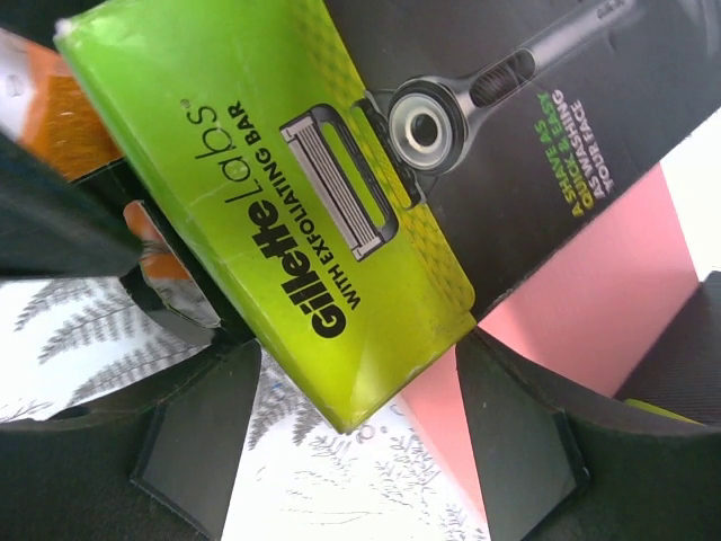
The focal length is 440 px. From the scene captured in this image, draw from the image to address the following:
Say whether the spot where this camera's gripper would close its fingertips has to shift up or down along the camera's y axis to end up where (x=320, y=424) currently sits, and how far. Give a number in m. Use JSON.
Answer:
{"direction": "down", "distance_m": 0.045}

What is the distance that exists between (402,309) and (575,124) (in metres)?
0.069

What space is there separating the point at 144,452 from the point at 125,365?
0.098m

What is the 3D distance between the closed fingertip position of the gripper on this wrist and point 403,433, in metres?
0.083

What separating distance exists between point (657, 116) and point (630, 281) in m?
0.122

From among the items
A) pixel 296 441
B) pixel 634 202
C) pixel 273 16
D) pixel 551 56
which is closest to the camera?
pixel 273 16

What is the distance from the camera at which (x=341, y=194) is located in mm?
98

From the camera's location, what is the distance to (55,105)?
0.416 ft

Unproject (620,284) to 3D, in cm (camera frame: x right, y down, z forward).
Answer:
(13.2, 0.5, 22.4)

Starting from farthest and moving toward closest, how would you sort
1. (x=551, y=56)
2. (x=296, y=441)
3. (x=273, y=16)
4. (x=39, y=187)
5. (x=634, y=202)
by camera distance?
(x=634, y=202)
(x=296, y=441)
(x=551, y=56)
(x=273, y=16)
(x=39, y=187)

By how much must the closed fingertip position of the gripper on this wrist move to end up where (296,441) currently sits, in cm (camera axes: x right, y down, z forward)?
(-2.6, 5.1, 3.6)

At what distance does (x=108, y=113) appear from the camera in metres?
0.077

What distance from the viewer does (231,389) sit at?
117 mm

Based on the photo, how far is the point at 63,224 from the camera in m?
0.072

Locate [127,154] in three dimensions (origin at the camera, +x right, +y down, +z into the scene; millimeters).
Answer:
(-43, -22, 81)

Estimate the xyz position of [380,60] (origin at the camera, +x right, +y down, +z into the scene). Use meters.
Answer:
(0.004, -0.048, 0.098)

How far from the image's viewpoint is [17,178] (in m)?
0.062

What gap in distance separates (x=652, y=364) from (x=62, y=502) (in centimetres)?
25.0

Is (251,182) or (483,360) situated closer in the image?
(251,182)

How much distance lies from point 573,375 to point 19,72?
248 millimetres

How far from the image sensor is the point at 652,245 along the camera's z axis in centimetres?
23.4

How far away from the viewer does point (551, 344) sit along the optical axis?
0.671 feet

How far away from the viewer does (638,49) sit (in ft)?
0.401

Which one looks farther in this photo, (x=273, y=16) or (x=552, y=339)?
(x=552, y=339)

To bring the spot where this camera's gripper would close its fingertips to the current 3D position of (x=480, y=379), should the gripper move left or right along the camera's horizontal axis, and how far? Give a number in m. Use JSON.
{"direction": "right", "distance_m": 0.034}

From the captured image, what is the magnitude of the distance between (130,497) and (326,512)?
147mm

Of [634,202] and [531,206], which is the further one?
[634,202]
